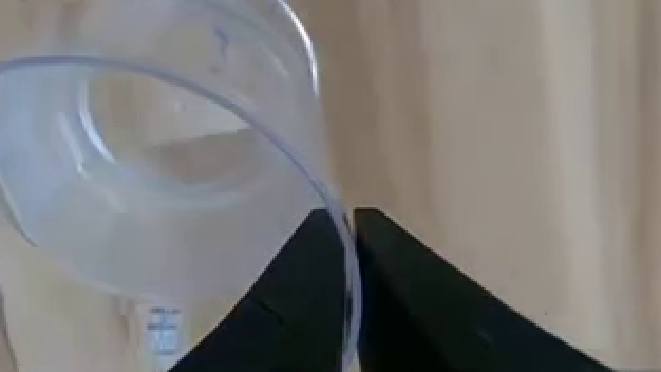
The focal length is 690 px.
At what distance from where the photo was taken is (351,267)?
0.088 meters

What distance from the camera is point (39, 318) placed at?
0.211 metres

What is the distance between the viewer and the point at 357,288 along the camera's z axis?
0.090 m

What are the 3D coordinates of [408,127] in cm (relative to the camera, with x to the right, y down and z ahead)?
(2.3, -1.8, 20.8)

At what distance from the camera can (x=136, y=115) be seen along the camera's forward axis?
19.9 cm

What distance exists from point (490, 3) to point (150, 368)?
15.3 centimetres

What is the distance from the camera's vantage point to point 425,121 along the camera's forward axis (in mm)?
208

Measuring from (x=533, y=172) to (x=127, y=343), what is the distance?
13.6 cm

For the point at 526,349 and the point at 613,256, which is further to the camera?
the point at 613,256

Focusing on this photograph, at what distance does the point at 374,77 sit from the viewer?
204mm

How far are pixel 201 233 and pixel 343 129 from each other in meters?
0.053

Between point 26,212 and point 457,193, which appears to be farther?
point 457,193

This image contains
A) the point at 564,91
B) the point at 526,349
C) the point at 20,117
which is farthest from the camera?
the point at 564,91

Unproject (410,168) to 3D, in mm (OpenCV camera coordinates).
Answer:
(24, -6, 211)

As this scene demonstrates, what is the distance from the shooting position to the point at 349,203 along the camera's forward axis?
0.212m

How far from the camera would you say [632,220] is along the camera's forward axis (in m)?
0.221

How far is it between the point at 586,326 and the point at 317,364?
187mm
